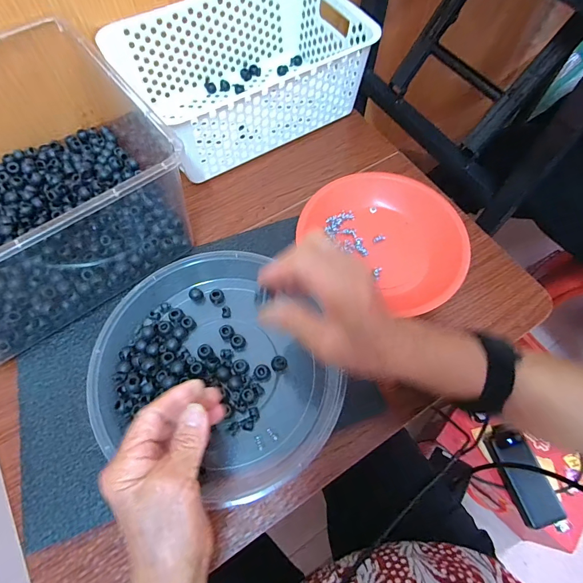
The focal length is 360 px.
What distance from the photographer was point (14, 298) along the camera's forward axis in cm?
36.8

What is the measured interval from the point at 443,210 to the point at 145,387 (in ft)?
1.286

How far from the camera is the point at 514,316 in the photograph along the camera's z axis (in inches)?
16.07

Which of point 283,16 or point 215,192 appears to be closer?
point 215,192

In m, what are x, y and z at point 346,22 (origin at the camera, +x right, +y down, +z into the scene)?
(0.074, -0.362, 0.483)

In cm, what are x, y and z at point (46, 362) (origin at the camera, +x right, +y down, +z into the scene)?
(-25.5, 7.3, 37.3)

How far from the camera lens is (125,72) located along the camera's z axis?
493 mm

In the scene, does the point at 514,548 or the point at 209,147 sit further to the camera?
the point at 514,548

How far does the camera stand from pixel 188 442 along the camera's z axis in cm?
25.1

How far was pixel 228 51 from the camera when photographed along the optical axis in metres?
0.546

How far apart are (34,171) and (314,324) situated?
0.431m

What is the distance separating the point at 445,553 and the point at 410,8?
0.922m

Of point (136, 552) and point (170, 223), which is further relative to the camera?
point (170, 223)

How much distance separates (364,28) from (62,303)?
48.7 cm

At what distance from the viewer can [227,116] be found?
0.414 m

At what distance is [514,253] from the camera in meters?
0.904

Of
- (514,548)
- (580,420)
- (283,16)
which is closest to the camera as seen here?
(580,420)

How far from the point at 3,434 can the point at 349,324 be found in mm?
360

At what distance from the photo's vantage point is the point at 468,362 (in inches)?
10.55

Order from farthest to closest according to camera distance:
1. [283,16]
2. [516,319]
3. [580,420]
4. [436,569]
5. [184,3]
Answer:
[283,16]
[184,3]
[516,319]
[436,569]
[580,420]

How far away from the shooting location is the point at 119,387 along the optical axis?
346mm

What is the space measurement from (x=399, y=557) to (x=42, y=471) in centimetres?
34.3

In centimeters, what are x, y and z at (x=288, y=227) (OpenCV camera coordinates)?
(-0.3, -8.1, 45.5)
